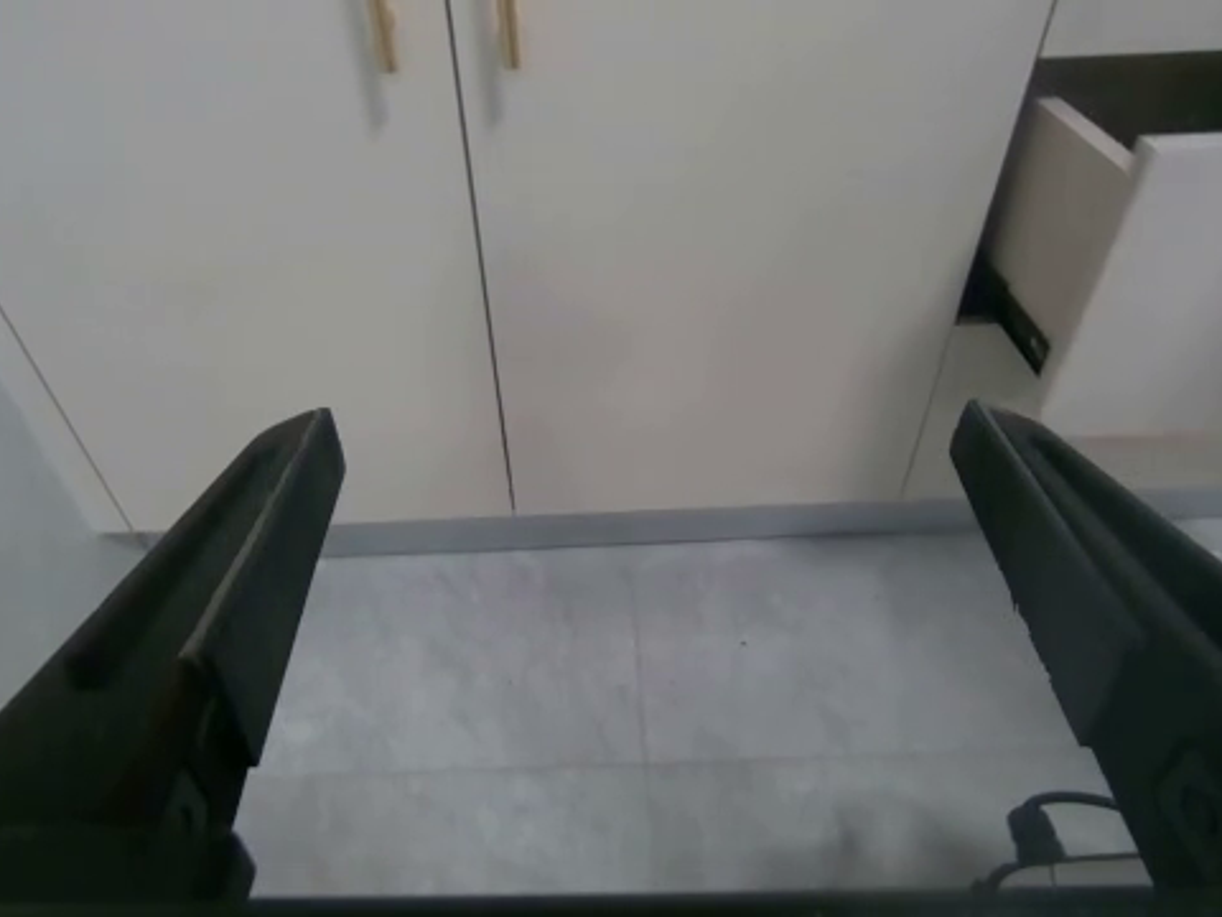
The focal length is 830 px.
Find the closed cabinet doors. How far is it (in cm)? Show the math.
Pixel: (721, 255)
Edges: (487, 257), (971, 257)
Span in the image = 971 - 487 = 484 px
Actual span ~ 40.9 cm
Distance from the camera = focal length * actual span / span in the image = 830 * 40.9 / 484 = 70.1 cm
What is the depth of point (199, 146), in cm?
61.2
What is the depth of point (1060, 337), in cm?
61.9
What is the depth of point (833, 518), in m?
0.997
